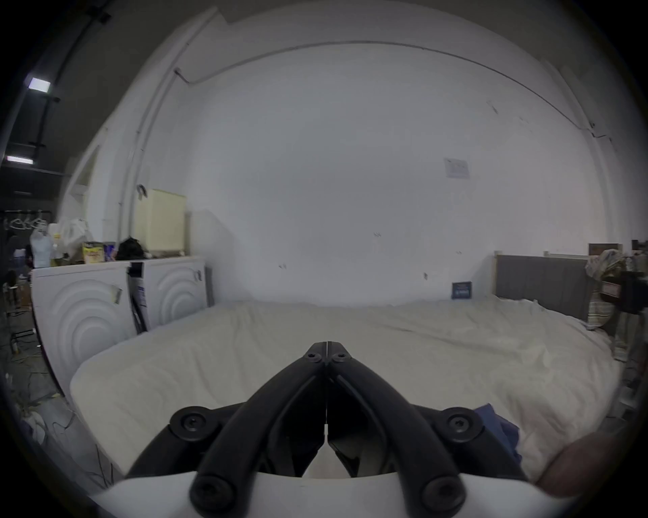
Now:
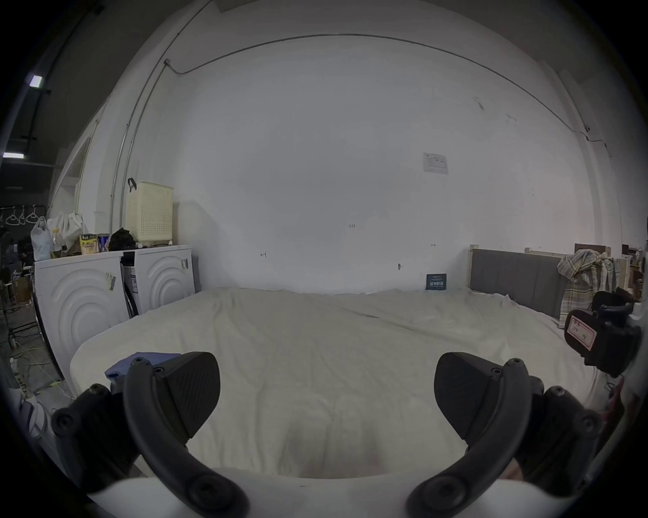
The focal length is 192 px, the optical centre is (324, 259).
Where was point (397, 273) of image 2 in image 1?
[423, 283]
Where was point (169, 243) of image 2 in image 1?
[181, 253]
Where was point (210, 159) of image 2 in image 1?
[223, 166]
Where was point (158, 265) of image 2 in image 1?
[168, 277]
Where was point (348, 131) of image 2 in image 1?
[368, 136]
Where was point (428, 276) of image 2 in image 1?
[454, 285]
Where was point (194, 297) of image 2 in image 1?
[208, 312]
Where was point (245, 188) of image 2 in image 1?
[262, 196]
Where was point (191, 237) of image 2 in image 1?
[204, 247]
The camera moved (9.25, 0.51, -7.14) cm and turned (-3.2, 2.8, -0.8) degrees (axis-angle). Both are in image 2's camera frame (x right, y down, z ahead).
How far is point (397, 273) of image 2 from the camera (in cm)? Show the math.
Same point in image 1: (423, 283)
Lens distortion: too large to triangulate
Depth by eye ≈ 129.6 cm
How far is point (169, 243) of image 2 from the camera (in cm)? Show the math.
Same point in image 1: (181, 253)
Lens distortion: too large to triangulate
Depth by eye ≈ 125.0 cm
